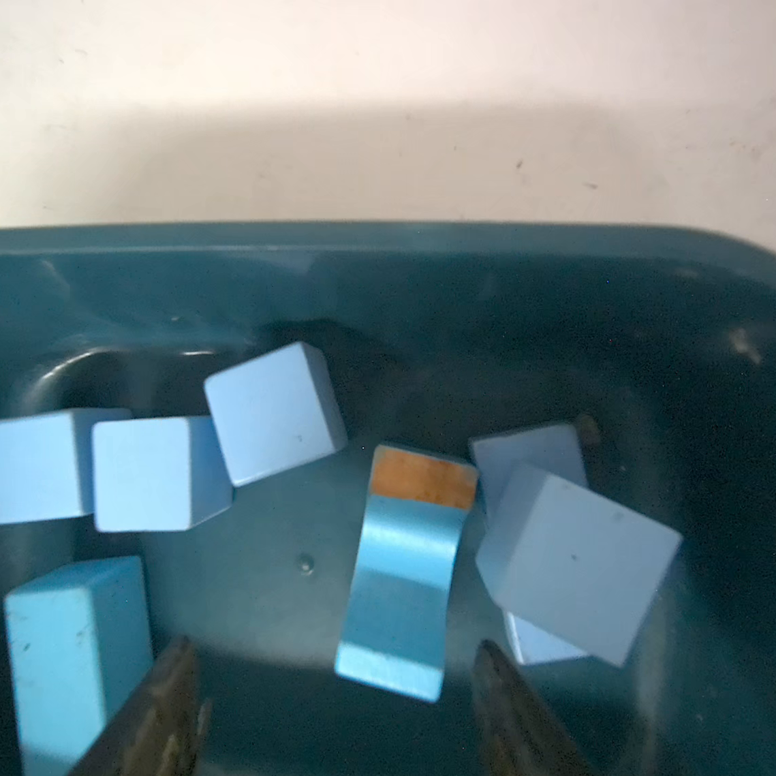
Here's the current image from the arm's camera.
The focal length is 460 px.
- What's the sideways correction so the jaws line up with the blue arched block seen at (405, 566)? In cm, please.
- Right 1.8 centimeters
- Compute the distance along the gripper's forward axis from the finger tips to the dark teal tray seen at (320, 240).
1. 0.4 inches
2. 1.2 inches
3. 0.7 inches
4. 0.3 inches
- 2. 1.2 inches
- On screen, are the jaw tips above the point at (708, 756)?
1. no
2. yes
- 2. yes
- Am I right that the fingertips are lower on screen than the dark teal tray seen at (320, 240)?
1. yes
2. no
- 1. yes
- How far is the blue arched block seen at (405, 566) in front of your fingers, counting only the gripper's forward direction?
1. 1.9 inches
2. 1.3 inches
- 2. 1.3 inches
